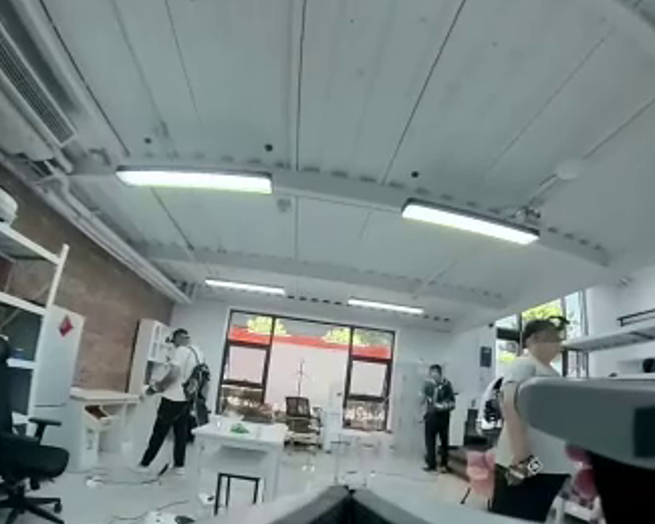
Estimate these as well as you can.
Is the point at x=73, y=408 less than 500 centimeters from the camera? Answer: yes
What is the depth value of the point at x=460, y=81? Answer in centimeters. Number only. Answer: 173
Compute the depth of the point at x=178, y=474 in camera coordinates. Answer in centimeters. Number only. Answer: 264
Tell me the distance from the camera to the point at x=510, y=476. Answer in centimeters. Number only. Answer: 118
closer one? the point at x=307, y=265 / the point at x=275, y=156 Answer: point at x=275, y=156
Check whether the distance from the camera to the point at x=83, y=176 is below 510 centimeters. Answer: yes
